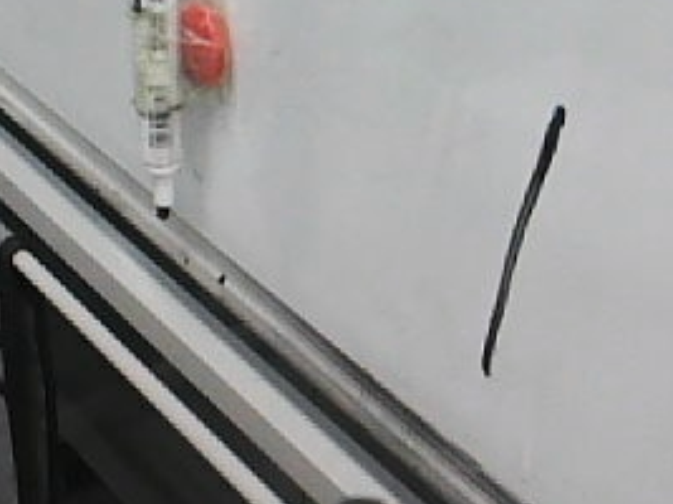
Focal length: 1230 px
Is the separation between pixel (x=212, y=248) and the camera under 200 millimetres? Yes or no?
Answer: no
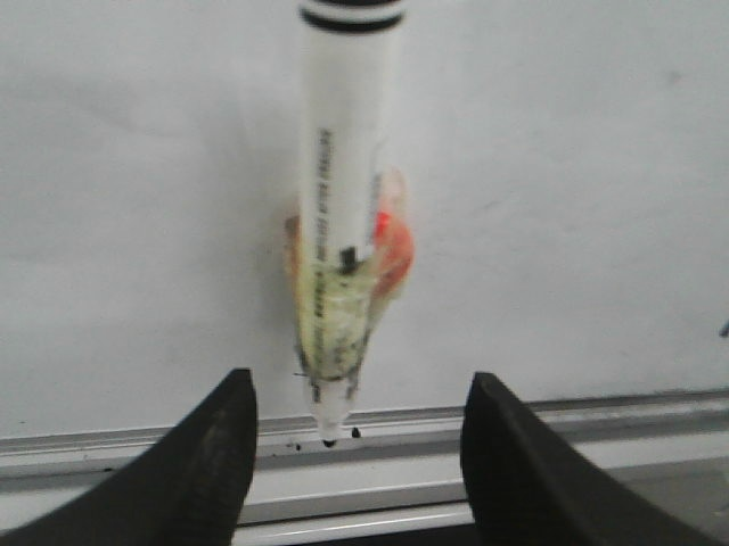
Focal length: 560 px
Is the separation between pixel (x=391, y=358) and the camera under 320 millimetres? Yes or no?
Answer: yes
